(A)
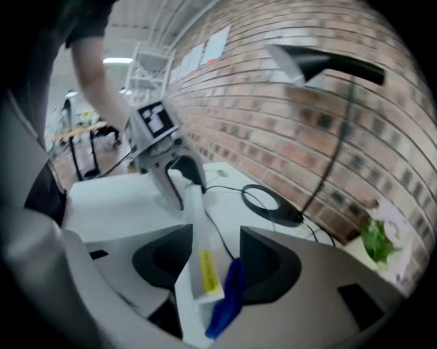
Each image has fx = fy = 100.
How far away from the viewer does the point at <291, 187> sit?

The depth is 30.2 centimetres.

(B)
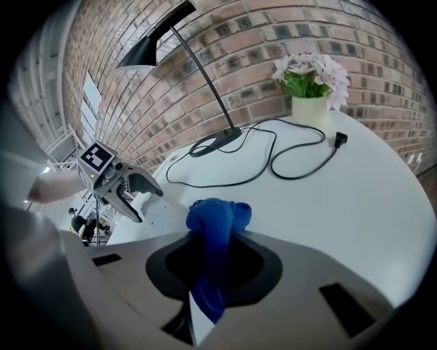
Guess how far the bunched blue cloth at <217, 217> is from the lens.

Roughly 8.9 centimetres.

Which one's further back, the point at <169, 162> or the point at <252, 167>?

That would be the point at <169, 162>.

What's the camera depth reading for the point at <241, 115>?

I'd say 35.6 centimetres.

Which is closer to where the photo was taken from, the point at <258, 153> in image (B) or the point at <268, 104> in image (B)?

The closer one is the point at <258, 153> in image (B).

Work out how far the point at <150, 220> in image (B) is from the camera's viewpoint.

Maybe 21.2 centimetres.

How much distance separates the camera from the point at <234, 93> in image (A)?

I'd say 41.3 centimetres.

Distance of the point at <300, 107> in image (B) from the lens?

Roughly 20.3 centimetres.

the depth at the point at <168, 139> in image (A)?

Roughly 16.7 centimetres.

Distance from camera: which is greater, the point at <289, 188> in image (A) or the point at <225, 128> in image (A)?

The point at <225, 128> in image (A), I'd say.

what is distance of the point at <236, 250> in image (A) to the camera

16.1 centimetres, roughly.

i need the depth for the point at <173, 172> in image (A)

Roughly 33.4 centimetres from the viewpoint.

